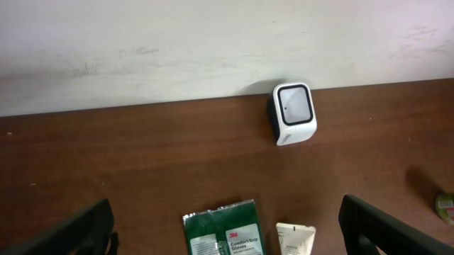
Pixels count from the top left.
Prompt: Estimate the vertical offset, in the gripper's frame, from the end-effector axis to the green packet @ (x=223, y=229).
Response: Shift 29.3cm down.

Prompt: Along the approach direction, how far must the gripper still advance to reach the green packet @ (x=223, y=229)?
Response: Approximately 23.7cm.

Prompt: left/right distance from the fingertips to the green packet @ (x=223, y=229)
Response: About 1.0cm to the left.

